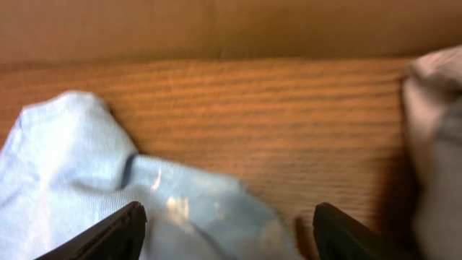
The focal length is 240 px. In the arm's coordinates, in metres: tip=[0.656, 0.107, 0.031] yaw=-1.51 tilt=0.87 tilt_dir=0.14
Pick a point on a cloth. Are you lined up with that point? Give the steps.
Cloth: pixel (432, 89)
Spot straight below the gripper: (234, 220)
Error right in the picture ≈ 0.105 m
Error up in the picture ≈ 0.062 m
Picture right, in the arm's axes = (cos(yaw), sin(yaw)) = (cos(-1.51), sin(-1.51)) = (0.061, -0.998)
Picture up, in the arm's axes = (-sin(yaw), cos(yaw)) = (0.998, 0.061)
Move = error right * picture right + error up * picture up = 0.105 * (0.061, -0.998) + 0.062 * (0.998, 0.061) = (0.068, -0.101) m
Target = tip + move = (0.656, 0.107) + (0.068, -0.101) = (0.724, 0.006) m
Length of the move = sqrt(0.068^2 + (-0.101)^2) = 0.122 m
Lined up (within 0.02 m)? 0.122 >= 0.02, so no
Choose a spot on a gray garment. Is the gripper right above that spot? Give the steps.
Gray garment: pixel (68, 155)
Spot straight below the gripper: (234, 220)
Error right in the picture ≈ -0.092 m
Error up in the picture ≈ 0.032 m
Picture right, in the arm's axes = (cos(yaw), sin(yaw)) = (cos(-1.51), sin(-1.51)) = (0.061, -0.998)
Picture up, in the arm's axes = (-sin(yaw), cos(yaw)) = (0.998, 0.061)
Move = error right * picture right + error up * picture up = -0.092 * (0.061, -0.998) + 0.032 * (0.998, 0.061) = (0.026, 0.094) m
Target = tip + move = (0.656, 0.107) + (0.026, 0.094) = (0.682, 0.201) m
Length of the move = sqrt(0.026^2 + 0.094^2) = 0.098 m
Lined up (within 0.02 m)? 0.098 >= 0.02, so no
